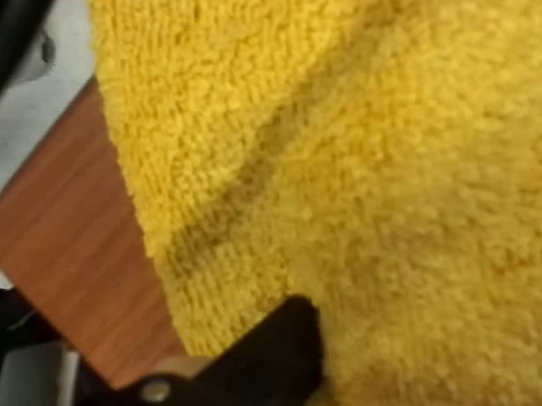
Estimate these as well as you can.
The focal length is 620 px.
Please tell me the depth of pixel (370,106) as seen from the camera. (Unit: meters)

Somewhere near 0.12 m.

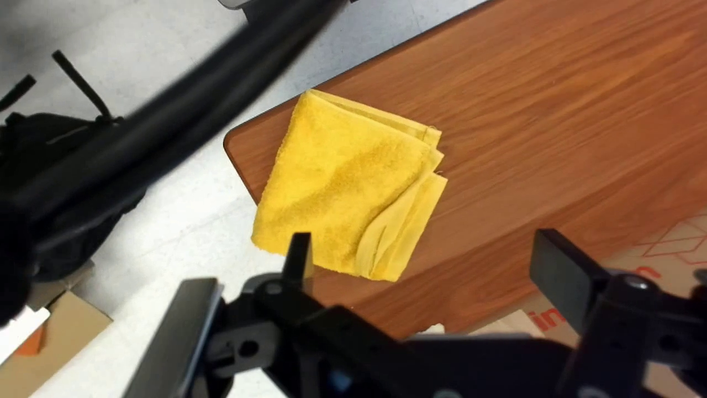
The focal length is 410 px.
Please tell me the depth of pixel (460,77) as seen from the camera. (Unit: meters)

Somewhere near 0.40 m.

